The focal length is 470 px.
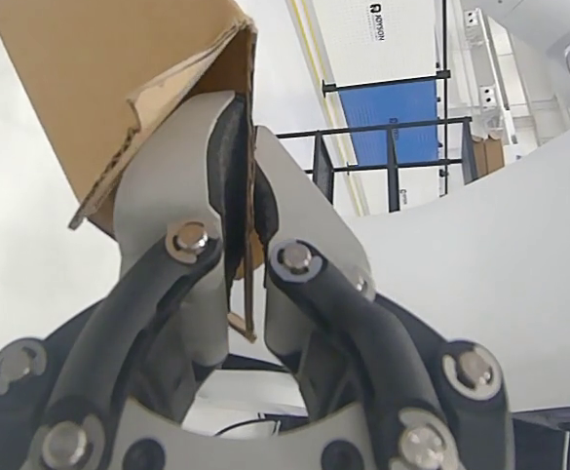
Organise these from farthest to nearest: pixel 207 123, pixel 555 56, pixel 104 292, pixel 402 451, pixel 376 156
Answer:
1. pixel 376 156
2. pixel 555 56
3. pixel 104 292
4. pixel 207 123
5. pixel 402 451

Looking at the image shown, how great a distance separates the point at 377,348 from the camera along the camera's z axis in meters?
0.08

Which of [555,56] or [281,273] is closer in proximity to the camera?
[281,273]

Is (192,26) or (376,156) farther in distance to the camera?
(376,156)

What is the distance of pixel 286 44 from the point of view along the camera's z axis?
3120 mm

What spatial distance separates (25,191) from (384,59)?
373.5 cm

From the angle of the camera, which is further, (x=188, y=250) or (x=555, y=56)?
(x=555, y=56)

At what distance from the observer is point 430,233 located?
1.635ft

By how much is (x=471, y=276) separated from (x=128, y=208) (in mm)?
409

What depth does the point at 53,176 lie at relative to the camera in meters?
0.33

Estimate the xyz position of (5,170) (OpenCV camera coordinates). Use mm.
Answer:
(-182, -40, 288)

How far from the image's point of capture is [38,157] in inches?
12.45

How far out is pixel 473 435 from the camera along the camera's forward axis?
72 millimetres

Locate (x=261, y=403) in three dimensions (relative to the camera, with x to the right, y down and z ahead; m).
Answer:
(-0.029, 0.199, 0.610)

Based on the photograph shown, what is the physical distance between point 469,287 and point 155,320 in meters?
0.41

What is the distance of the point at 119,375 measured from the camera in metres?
0.07

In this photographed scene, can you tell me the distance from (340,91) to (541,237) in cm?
360.6

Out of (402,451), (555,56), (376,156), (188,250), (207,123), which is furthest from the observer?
(376,156)

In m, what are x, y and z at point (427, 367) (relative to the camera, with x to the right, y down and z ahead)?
(0.022, 0.020, 0.079)

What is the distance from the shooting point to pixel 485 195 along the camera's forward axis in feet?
1.57

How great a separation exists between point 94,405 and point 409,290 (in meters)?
0.45

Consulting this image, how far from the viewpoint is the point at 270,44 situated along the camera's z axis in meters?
2.79

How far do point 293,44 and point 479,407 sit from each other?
353.7 cm
